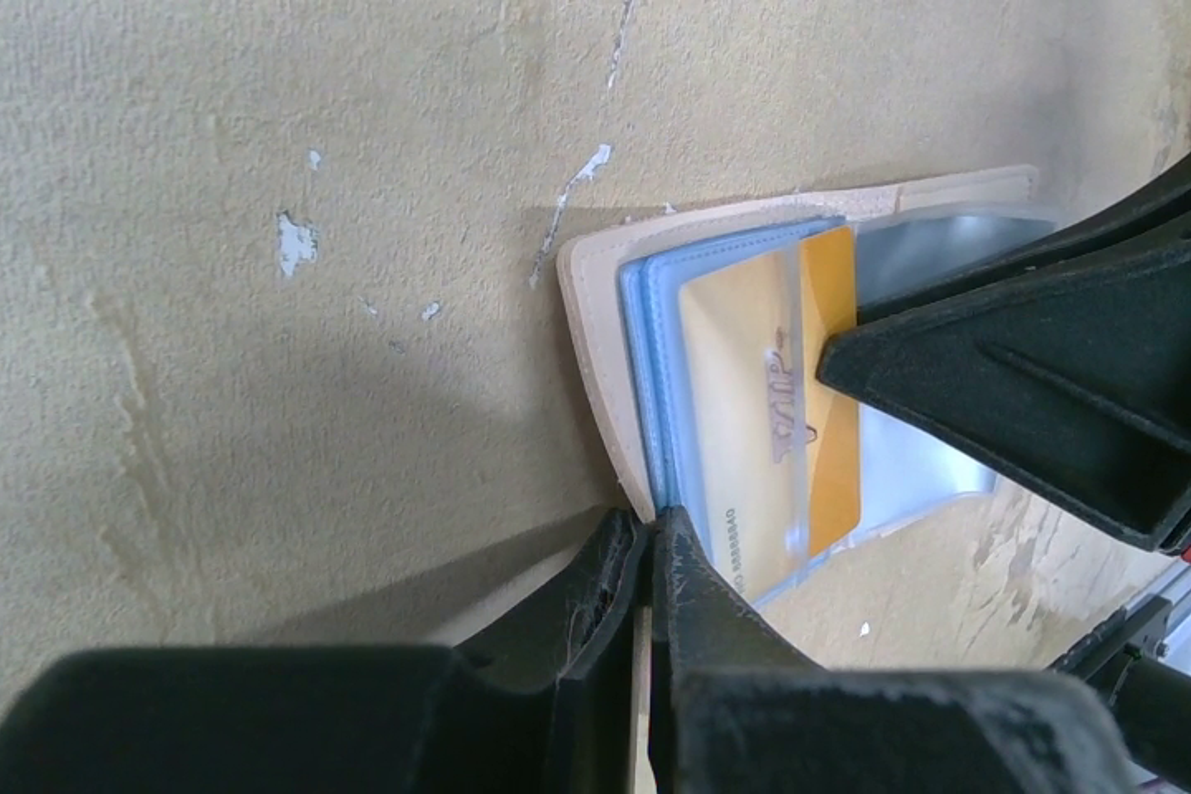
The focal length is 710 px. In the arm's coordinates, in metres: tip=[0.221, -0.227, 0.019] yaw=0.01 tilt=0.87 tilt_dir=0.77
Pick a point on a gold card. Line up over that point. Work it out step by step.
Gold card: at (829, 397)
Where the gripper would land: (617, 505)
Offset right in the picture ~ 0.058 m
Offset up in the picture ~ 0.017 m
Picture right, in the arm's axes = (cos(yaw), sin(yaw)) = (cos(0.01), sin(0.01)) = (1.000, 0.010)
Picture up, in the arm's axes = (-sin(yaw), cos(yaw)) = (-0.010, 1.000)
Move = offset right * picture right + offset up * picture up = 0.058 * (1.000, 0.010) + 0.017 * (-0.010, 1.000) = (0.058, 0.018) m
New position = tip + move = (0.221, -0.227) + (0.058, 0.018) = (0.279, -0.209) m
Length of the move = sqrt(0.058**2 + 0.018**2) = 0.061 m
Lined up already (within 0.02 m)? 0.061 >= 0.02, so no
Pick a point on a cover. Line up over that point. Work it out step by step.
Cover: at (602, 353)
Where the gripper would land: (617, 505)
Offset right in the picture ~ -0.009 m
Offset up in the picture ~ 0.037 m
Picture right, in the arm's axes = (cos(yaw), sin(yaw)) = (cos(0.01), sin(0.01)) = (1.000, 0.010)
Picture up, in the arm's axes = (-sin(yaw), cos(yaw)) = (-0.010, 1.000)
Move = offset right * picture right + offset up * picture up = -0.009 * (1.000, 0.010) + 0.037 * (-0.010, 1.000) = (-0.009, 0.037) m
New position = tip + move = (0.221, -0.227) + (-0.009, 0.037) = (0.212, -0.190) m
Length of the move = sqrt((-0.009)**2 + 0.037**2) = 0.038 m
Lined up already (within 0.02 m)? 0.038 >= 0.02, so no
